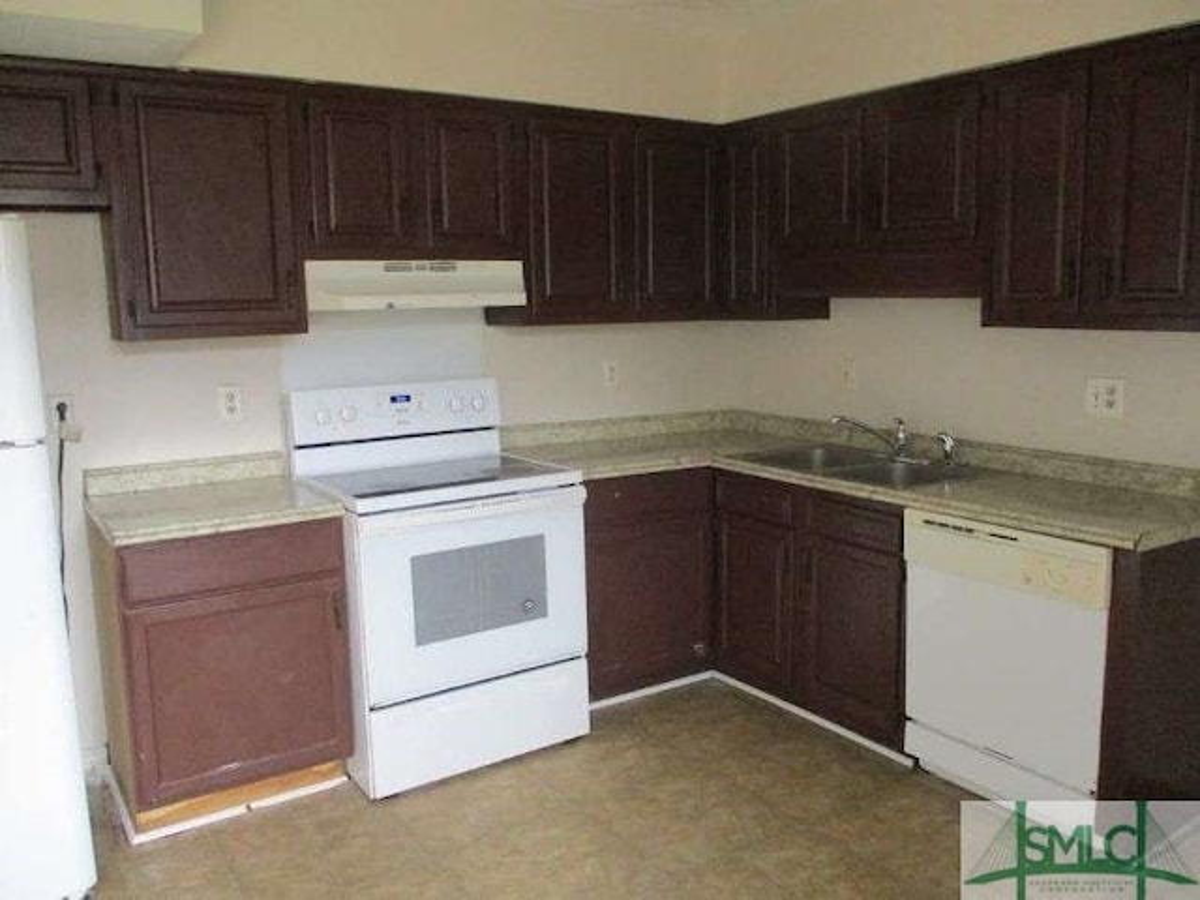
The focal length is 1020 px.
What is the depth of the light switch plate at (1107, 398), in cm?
306.6
